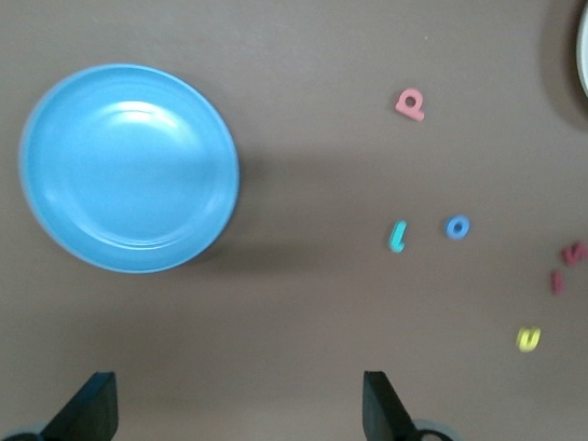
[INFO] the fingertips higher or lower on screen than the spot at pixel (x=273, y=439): Higher.
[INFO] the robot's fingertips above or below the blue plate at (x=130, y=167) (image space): Below.
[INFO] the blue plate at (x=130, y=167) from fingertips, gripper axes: 12.5cm to the left, 9.4cm up and 25.3cm forward.
